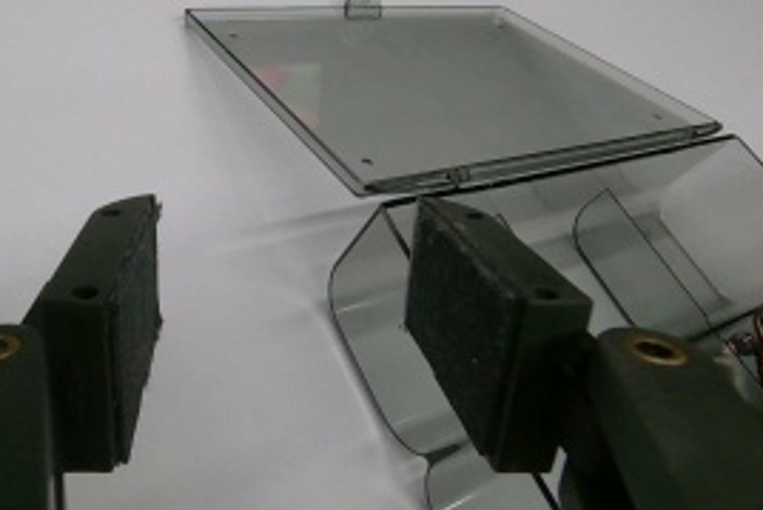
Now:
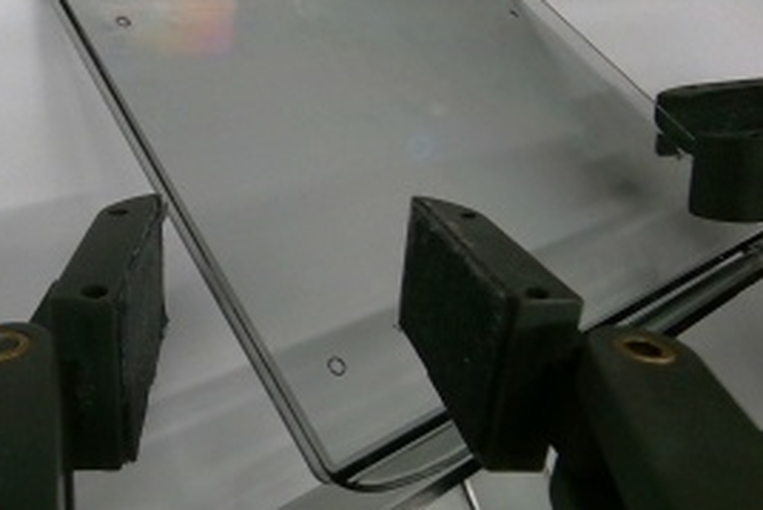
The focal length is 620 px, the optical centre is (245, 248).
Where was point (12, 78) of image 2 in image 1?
[176, 66]
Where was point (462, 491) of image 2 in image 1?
hidden
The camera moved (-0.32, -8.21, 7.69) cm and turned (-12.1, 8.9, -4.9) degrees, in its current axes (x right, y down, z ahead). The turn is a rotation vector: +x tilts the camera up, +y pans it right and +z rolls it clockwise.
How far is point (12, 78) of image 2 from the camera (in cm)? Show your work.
In image 1: (176, 66)
Lens distortion: small
Without the rotation = (176, 66) rotated by (12.1, -8.9, 4.9) degrees = (88, -107)
Shift in y = -107 - 78 = -185 px
Pixels from centre = -107 - 248 = -355 px
Depth = (focal length × move down - pixels from centre × move ahead) / shift = (620 × (-8.21) - (-355) × 7.69) / (-185) = (-5090.2 - (-2729.95)) / (-185) = -2360.25 / (-185) = 12.8 cm
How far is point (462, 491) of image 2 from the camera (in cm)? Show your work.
In image 1: hidden, so can't triangulate
Depth ≈ 14.8 cm
